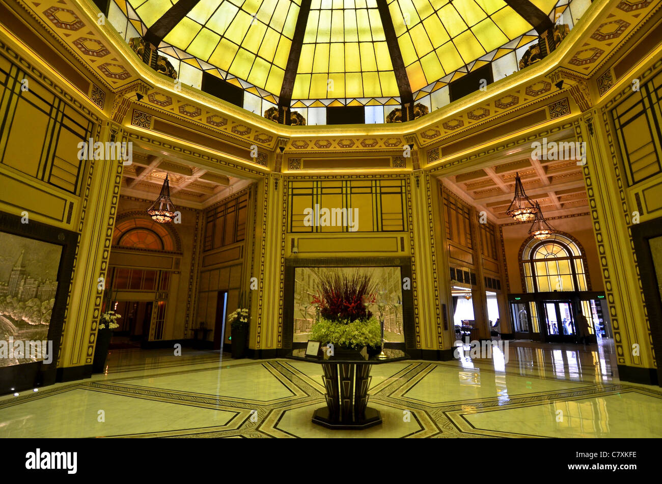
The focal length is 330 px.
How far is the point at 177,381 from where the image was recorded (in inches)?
218

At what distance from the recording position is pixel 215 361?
318 inches

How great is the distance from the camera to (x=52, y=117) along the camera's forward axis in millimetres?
5367

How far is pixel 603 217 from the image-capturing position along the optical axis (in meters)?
6.02

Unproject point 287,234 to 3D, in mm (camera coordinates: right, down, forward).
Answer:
(-1210, -212, 9086)

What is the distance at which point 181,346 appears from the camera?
37.1 ft

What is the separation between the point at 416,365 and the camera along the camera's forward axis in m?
7.45

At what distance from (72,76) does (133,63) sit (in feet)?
3.32

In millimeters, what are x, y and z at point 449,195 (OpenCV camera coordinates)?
(3956, -1559, 10883)

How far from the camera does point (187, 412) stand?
3.62 meters

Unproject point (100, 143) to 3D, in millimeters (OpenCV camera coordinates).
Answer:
(-4468, -1902, 6328)

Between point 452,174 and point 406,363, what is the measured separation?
5107 mm

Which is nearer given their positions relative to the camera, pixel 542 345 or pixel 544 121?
pixel 544 121

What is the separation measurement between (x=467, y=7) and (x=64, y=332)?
34.0 feet

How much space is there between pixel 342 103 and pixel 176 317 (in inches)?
357

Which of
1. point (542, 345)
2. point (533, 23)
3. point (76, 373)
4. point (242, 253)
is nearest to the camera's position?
point (76, 373)

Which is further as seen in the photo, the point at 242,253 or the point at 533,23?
the point at 242,253

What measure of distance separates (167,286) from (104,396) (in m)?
7.61

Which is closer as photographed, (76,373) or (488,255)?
(76,373)

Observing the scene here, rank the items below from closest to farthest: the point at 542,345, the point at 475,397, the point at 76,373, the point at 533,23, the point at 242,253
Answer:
the point at 475,397 < the point at 76,373 < the point at 533,23 < the point at 242,253 < the point at 542,345

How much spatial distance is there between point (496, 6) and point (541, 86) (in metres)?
2.10

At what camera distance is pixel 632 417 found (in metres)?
3.49

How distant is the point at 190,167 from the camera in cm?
1001
